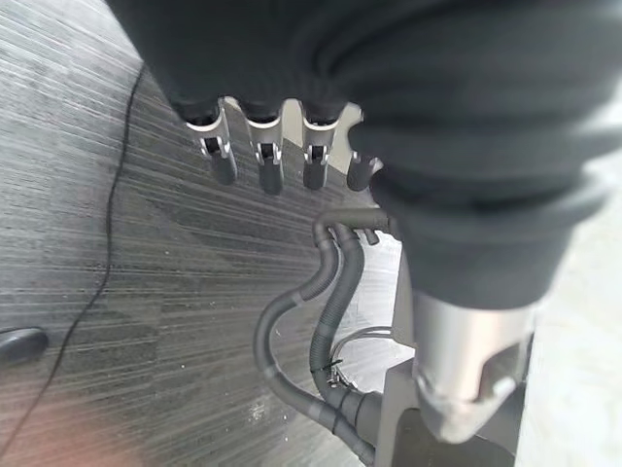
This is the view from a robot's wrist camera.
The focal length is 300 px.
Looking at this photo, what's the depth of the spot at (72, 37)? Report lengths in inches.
20.6 in.
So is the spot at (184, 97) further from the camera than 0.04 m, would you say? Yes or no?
Yes.
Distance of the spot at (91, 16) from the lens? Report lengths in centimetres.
54.0 cm.
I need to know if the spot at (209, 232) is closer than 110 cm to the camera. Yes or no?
Yes.
